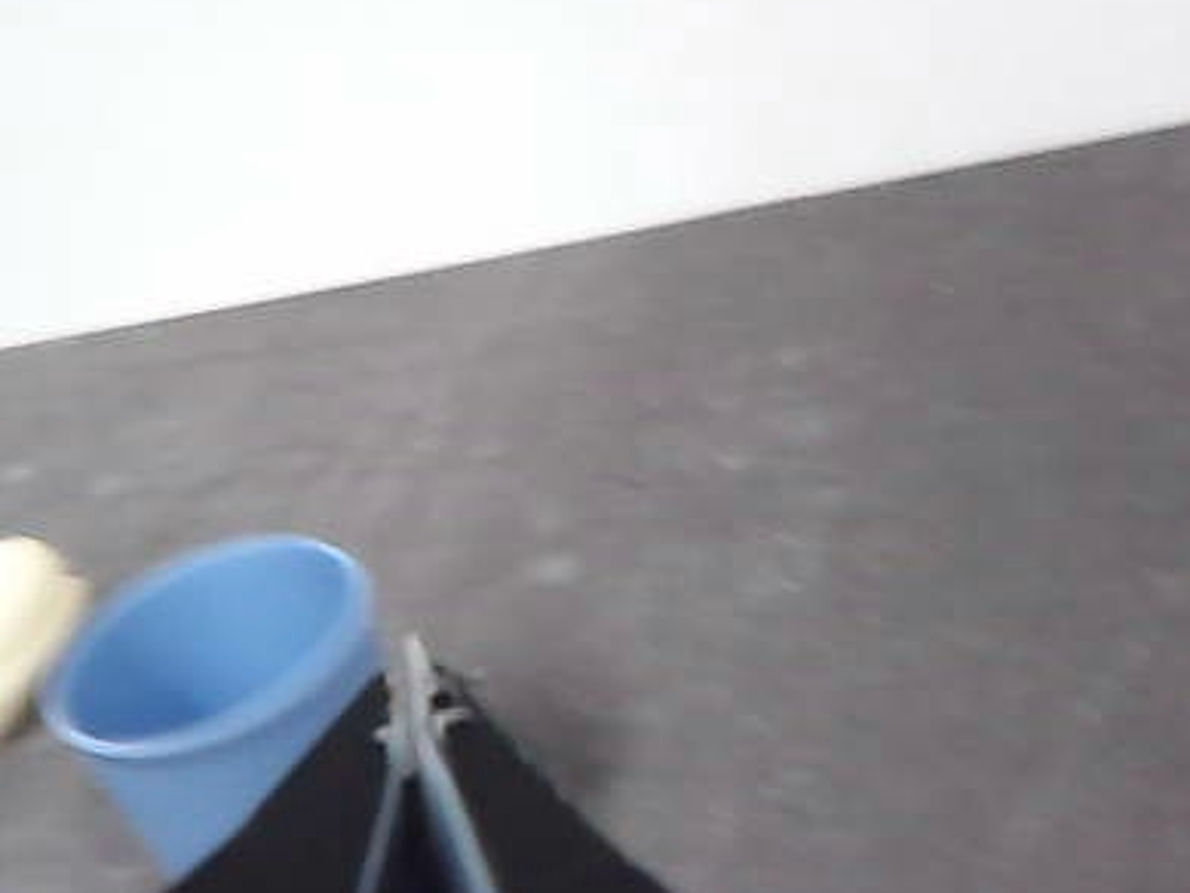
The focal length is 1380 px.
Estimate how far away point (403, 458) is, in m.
0.626
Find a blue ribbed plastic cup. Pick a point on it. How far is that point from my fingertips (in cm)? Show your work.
Where the fingertips would meet: at (412, 707), depth ≈ 13.4 cm
Blue ribbed plastic cup: at (194, 688), depth ≈ 38.5 cm
Ahead = object depth − fingertip depth = 38.5 − 13.4 = 25.1 cm
Right of the fingertips ≈ -6.1 cm
Down from the fingertips ≈ 4.3 cm
Distance = √(ahead² + right² + down²) = √(25.1² + (-6.1)² + 4.3²) = 26.2 cm
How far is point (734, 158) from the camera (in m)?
0.739
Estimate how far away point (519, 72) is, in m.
0.746
